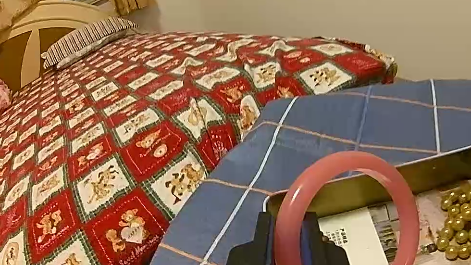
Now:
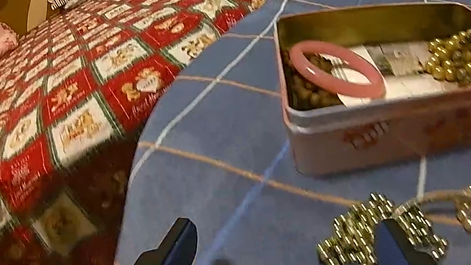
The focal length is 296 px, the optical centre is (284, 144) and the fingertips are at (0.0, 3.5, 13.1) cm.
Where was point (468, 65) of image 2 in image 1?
out of view
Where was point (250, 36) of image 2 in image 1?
[239, 186]
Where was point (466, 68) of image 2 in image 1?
out of view
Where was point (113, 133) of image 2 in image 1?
out of view
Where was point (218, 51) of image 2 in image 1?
[204, 207]
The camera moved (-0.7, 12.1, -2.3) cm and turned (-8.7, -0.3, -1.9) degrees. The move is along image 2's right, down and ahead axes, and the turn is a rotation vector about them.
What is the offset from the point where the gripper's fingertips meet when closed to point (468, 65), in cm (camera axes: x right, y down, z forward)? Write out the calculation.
In image 1: out of view, so can't triangulate
Depth ≈ 21.8 cm
Right of the camera ≈ 16.3 cm
Down from the camera ≈ -6.9 cm
From the fingertips = (right, down, depth) − fingertips = (16.3, -6.9, 21.8) − (0.0, 3.5, 13.1) = (16.3, -10.4, 8.7) cm
Between the fingers? no
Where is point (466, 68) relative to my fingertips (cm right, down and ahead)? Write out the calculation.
In image 1: out of view, so can't triangulate
Depth ≈ 22.0 cm
Right of the camera ≈ 16.2 cm
Down from the camera ≈ -6.7 cm
From the fingertips = (right, down, depth) − fingertips = (16.2, -6.7, 22.0) − (0.0, 3.5, 13.1) = (16.2, -10.2, 8.9) cm
Between the fingers? no
